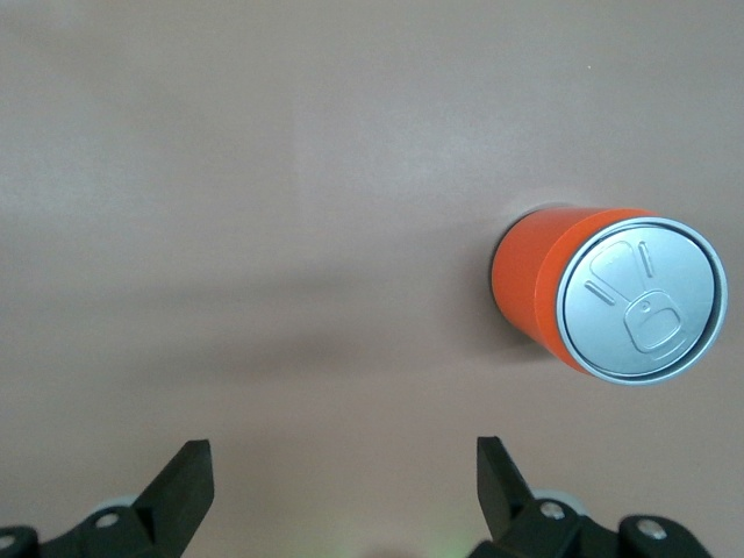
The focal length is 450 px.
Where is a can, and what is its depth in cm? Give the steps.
Pixel: (619, 290)
Opposite edges: (580, 370), (636, 209)
Size in the image = sqrt((636 - 580)^2 + (370 - 209)^2) = 170 px
Real size: about 16.2 cm
Distance = focal length * real size / size in the image = 450 * 16.2 / 170 = 42.9 cm
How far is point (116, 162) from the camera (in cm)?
59.7
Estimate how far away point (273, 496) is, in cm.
68.3
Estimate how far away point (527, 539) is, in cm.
9.5
